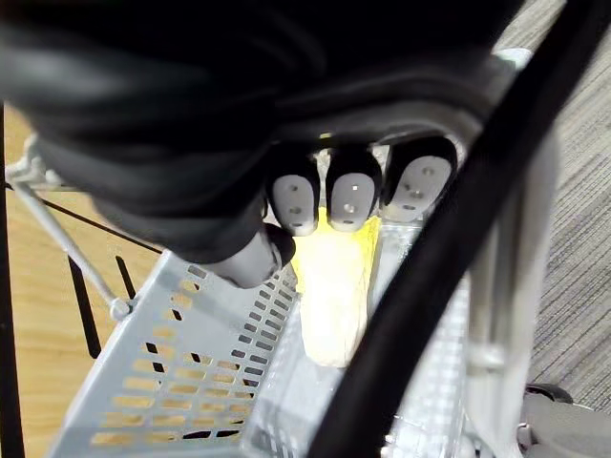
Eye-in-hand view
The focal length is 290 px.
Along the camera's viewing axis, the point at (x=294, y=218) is 10 centimeters out.
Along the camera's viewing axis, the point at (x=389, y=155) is 9 centimeters out.
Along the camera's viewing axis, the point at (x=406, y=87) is 6 centimeters out.
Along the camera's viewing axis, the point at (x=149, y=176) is 5 centimeters out.
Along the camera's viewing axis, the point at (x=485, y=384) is 10 centimeters out.
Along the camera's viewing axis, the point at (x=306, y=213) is 10 centimeters out.
